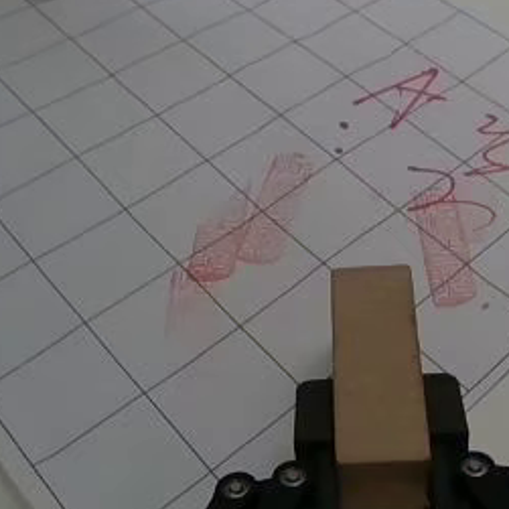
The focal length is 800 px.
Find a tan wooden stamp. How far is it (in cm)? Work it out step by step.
Pixel: (378, 374)
Opposite edges: (334, 393), (423, 389)
Size in pixels = sqrt((423 - 334)^2 + (393 - 389)^2) = 89 px
Physical size: about 1.8 cm
Depth = focal length * physical size / size in pixels = 800 * 1.8 / 89 = 16.2 cm
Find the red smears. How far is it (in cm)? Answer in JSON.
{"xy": [242, 226], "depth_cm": 23.6}
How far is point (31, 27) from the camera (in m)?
0.290
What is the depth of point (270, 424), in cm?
19.8
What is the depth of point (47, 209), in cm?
24.1
